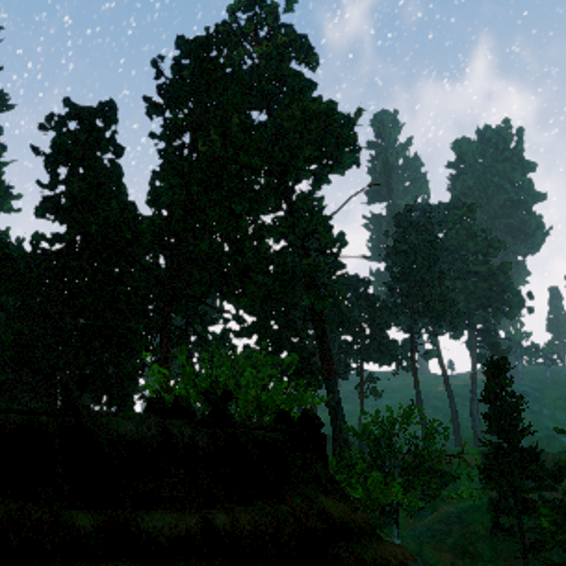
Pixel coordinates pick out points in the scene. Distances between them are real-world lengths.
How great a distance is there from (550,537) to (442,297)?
39061mm

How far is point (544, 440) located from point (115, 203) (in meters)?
69.1

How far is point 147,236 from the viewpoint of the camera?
43.9 metres

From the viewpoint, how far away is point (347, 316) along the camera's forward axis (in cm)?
7199

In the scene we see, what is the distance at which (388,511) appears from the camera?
113 ft

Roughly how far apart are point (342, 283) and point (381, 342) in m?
8.74

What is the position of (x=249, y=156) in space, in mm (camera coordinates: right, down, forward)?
(-2768, -9487, 45704)

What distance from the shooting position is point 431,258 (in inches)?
3067

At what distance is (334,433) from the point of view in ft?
162

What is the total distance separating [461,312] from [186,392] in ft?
220

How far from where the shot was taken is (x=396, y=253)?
3090 inches

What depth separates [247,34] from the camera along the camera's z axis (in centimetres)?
6126

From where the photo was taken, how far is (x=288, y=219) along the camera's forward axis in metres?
49.8

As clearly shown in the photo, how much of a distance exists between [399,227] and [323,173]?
27.2m

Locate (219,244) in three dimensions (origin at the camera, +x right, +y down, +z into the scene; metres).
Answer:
(-5.06, -2.97, 45.87)

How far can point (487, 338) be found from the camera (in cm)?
8445

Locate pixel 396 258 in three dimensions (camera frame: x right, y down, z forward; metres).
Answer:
(13.43, -2.82, 76.75)
